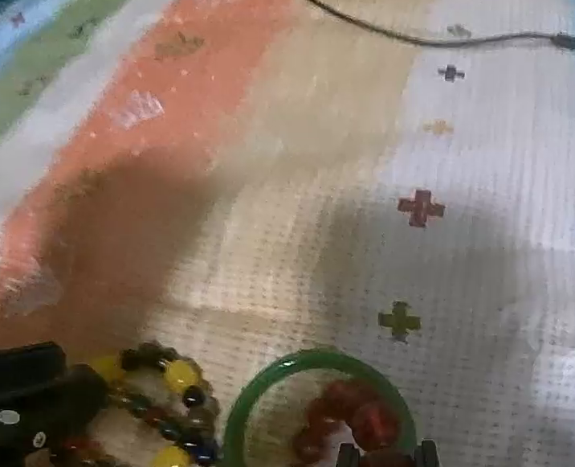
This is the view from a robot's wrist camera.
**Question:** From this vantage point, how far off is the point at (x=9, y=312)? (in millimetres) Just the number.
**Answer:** 232

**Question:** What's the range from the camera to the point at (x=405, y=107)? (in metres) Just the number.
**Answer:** 0.261

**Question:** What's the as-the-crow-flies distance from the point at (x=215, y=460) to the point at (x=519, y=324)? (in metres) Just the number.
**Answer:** 0.128

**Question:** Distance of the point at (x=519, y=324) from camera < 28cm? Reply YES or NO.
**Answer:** YES

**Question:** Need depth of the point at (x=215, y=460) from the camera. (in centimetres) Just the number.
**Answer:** 17.1

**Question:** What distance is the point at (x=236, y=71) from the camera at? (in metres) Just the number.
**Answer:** 0.308

